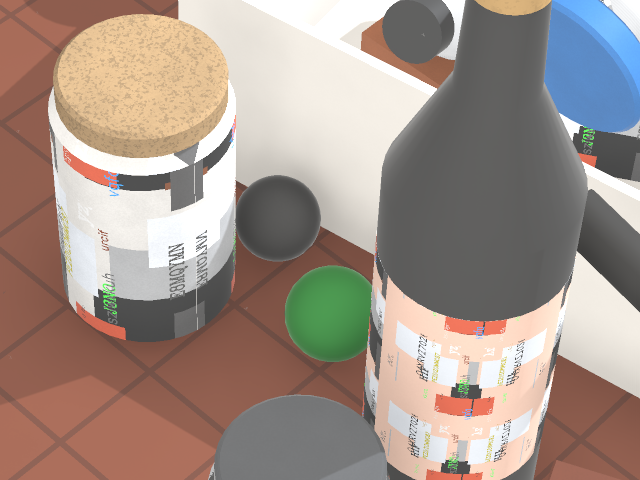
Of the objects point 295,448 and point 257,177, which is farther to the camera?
point 257,177

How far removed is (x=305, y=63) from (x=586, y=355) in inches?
7.10

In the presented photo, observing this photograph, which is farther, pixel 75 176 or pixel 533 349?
pixel 75 176

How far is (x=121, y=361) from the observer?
3.219ft

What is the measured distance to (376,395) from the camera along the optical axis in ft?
2.897

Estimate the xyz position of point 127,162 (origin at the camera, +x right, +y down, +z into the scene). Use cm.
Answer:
(-7.8, -3.2, 89.5)

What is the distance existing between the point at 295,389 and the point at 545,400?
0.136 m

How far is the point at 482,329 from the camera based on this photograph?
32.08 inches

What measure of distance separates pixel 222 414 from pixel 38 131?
191mm

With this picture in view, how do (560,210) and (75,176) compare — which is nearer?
(560,210)

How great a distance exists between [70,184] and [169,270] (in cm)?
5.9

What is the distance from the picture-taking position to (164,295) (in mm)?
957

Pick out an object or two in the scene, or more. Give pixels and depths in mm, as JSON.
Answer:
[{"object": "ball", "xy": [329, 313], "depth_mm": 954}]

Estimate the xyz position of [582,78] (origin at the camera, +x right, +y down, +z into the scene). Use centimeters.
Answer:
(11.2, -6.9, 93.9)

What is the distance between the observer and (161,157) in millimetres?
896

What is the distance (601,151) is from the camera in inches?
41.17

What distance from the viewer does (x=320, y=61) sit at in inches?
37.62

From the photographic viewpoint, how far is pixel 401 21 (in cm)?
98.6
